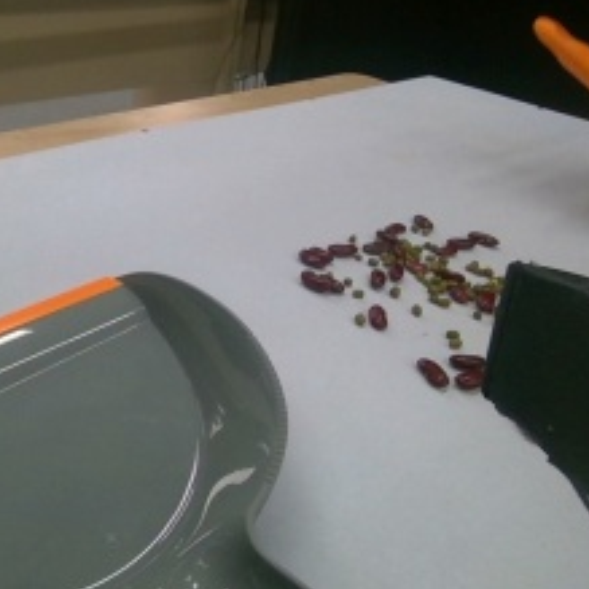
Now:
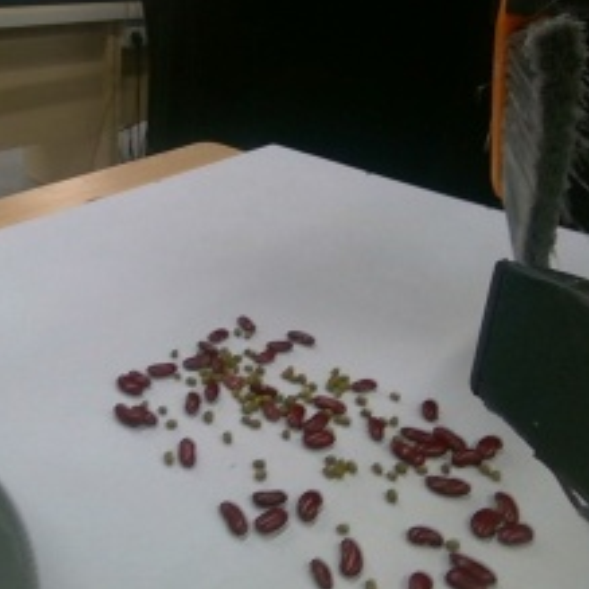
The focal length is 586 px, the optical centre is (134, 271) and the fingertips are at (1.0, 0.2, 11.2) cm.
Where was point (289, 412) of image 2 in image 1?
[477, 298]
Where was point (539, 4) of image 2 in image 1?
out of view
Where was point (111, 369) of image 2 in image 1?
[292, 245]
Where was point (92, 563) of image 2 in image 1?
[298, 390]
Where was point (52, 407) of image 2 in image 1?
[238, 268]
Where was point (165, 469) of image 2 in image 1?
[357, 328]
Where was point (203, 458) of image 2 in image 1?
[394, 324]
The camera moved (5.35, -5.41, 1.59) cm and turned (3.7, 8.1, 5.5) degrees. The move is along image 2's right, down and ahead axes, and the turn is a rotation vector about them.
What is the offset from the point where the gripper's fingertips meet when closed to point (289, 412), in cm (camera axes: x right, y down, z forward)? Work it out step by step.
Same point in image 1: (477, 298)
Lens distortion: small
Without the rotation = (477, 298) rotated by (-3.7, -8.1, -5.5) degrees = (377, 306)
Parallax in y = 306 - 412 = -106 px
Pixels from centre = 306 - 271 = 35 px
Depth = (focal length × move down - pixels from centre × move ahead) / parallax = (586 × (-5.41) - 35 × 1.59) / (-106) = (-3170.26 - 55.65) / (-106) = -3225.91 / (-106) = 30.4 cm
Right of the camera = (x - centre x) × depth / focal length = (289 - 134) × 30.4 / 586 = 8.0 cm
Down from the camera = (y - centre y) × depth / focal length = (412 - 271) × 30.4 / 586 = 7.3 cm
From the fingertips = (right, down, depth) - fingertips = (8.0, 7.3, 30.4) - (1.0, 0.2, 11.2) = (7.0, 7.1, 19.2) cm
Between the fingers? no
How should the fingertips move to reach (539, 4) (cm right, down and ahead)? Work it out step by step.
Same point in image 1: out of view, so can't triangulate
Estimated depth ≈ 26.0 cm
Right of the camera ≈ 18.2 cm
Down from the camera ≈ -12.0 cm
From the fingertips = (right, down, depth) - fingertips = (18.2, -12.0, 26.0) - (1.0, 0.2, 11.2) = (17.2, -12.2, 14.8) cm
Between the fingers? no
